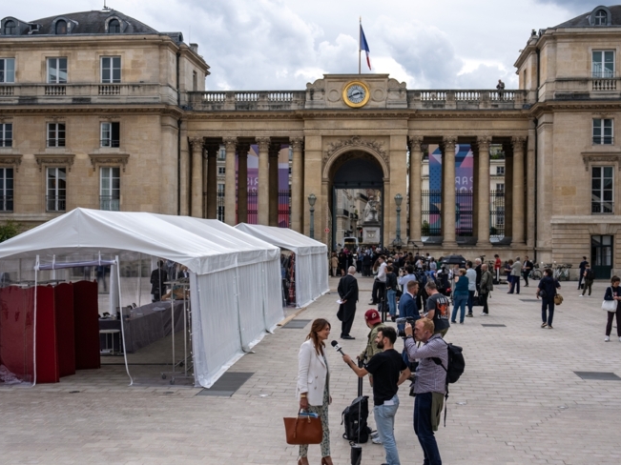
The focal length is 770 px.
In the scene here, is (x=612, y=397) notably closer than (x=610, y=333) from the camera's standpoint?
Yes

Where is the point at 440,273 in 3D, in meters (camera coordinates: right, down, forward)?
(3.71, 1.19, 21.89)

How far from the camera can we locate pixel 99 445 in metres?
9.58

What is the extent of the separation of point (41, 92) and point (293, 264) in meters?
24.6

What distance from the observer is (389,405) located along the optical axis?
8.33 m

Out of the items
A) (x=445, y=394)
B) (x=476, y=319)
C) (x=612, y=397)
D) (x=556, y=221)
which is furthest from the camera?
(x=556, y=221)

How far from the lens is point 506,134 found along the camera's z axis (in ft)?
150

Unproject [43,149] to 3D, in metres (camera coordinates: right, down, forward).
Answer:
(-15.64, -4.89, 45.35)

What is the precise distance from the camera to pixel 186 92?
4718 cm

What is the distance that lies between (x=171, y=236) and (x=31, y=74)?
1373 inches

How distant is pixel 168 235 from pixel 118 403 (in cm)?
383

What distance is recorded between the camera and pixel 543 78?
43.8 m

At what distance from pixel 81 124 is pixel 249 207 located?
11.3 m

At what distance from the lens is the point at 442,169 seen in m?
47.4

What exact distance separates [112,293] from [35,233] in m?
6.64

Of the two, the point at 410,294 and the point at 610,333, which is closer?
the point at 410,294

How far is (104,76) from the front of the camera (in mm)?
45369

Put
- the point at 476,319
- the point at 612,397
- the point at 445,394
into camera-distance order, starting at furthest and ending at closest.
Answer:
the point at 476,319
the point at 612,397
the point at 445,394

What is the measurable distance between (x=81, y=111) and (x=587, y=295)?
1164 inches

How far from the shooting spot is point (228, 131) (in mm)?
47121

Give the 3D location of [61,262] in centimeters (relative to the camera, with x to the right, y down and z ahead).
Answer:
(-520, 63, 1618)

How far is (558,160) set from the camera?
42489 mm

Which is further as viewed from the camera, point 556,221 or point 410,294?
point 556,221
